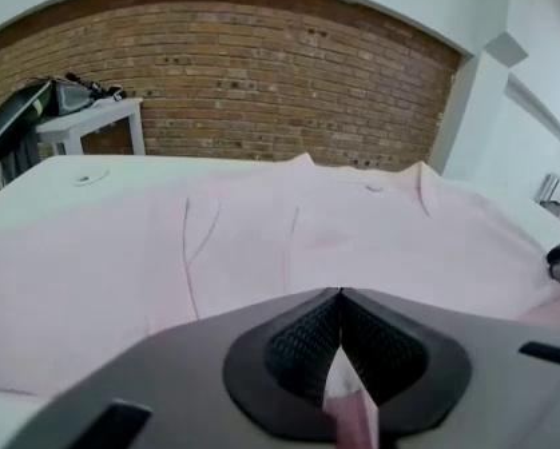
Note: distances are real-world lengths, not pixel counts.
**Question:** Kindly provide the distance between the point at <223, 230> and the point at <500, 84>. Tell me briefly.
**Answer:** Approximately 199.2 cm.

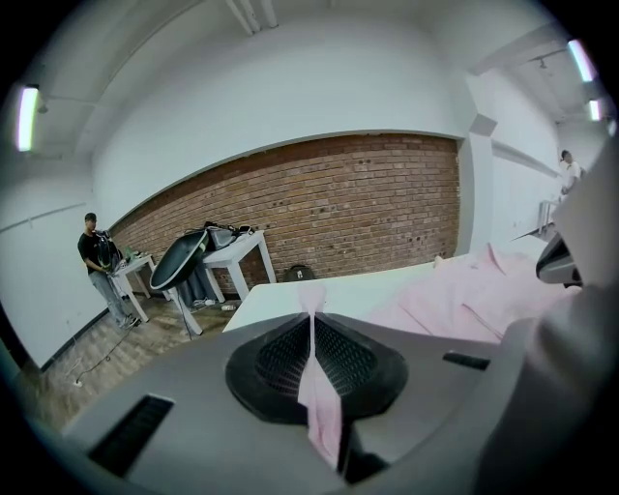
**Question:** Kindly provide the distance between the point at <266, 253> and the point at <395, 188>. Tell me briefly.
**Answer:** Approximately 130.7 cm.

